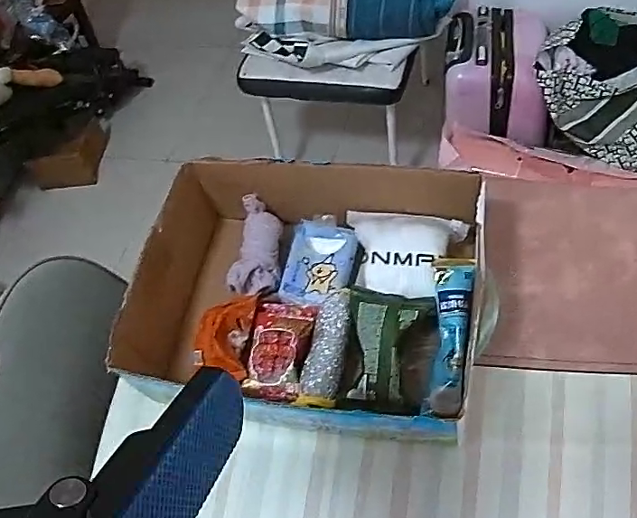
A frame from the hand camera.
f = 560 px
**Question:** Checking: how far is the surface at (426, 5) from my camera right now? Round it.
**Answer:** ~115 cm.

**Question:** The surface at (288, 366) — depth? Round it.
**Answer:** ~55 cm.

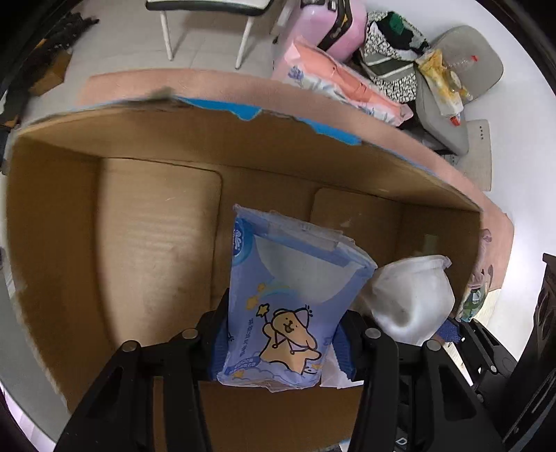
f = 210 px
**Question:** Checking: how far is the surface at (356, 325) from my camera right now? Round it.
**Answer:** ~9 cm.

**Question:** The surface at (318, 166) — depth? Round it.
**Answer:** ~13 cm.

